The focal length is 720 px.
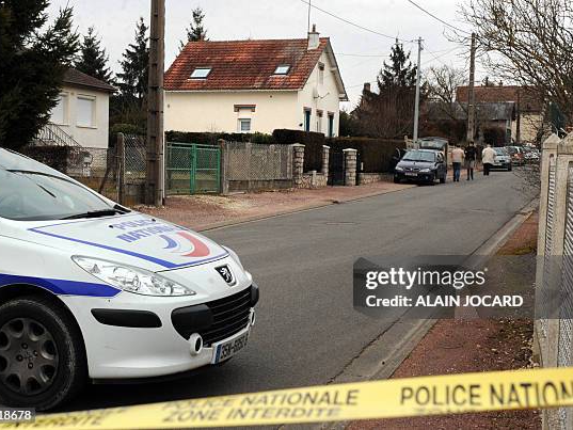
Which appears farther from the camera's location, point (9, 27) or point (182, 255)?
point (9, 27)

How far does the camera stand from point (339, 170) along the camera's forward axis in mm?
30976

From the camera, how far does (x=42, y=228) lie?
4.74 metres

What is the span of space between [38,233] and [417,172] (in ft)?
94.1

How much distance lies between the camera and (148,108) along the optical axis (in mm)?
17679

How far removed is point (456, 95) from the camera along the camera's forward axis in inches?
2945

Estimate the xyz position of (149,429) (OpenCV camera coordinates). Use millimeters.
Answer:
(-471, 740, 2482)

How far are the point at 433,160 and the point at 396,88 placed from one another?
1050 inches

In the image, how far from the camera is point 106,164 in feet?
60.1

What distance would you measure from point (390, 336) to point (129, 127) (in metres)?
37.1

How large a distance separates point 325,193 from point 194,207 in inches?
313

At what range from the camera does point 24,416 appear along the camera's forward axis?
172 inches

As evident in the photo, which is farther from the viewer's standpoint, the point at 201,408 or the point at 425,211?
the point at 425,211

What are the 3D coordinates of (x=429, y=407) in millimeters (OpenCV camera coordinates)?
(450, 604, 2253)

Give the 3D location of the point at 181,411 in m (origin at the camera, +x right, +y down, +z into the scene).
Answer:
(-0.38, 0.71, 2.62)

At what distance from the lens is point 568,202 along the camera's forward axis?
4446 mm

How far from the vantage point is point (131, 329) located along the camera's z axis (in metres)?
4.37

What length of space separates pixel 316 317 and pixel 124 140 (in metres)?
11.5

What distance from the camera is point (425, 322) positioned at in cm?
764

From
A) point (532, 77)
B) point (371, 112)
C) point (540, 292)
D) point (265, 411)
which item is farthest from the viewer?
point (371, 112)

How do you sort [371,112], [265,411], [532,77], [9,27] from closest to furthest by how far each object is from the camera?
[265,411] < [532,77] < [9,27] < [371,112]

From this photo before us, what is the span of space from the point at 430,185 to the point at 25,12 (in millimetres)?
20284

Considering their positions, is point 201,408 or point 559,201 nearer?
point 201,408
